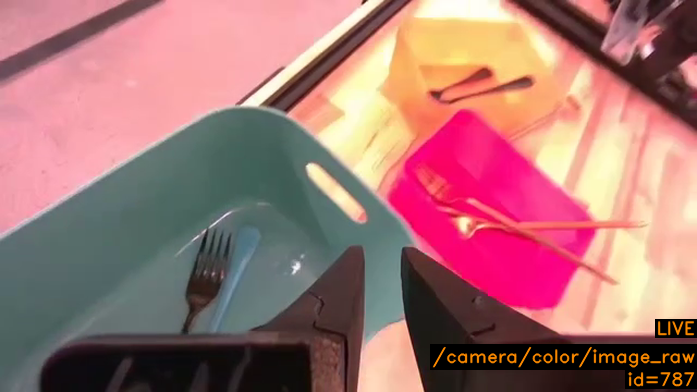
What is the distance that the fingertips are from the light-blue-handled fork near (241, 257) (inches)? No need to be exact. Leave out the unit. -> 9
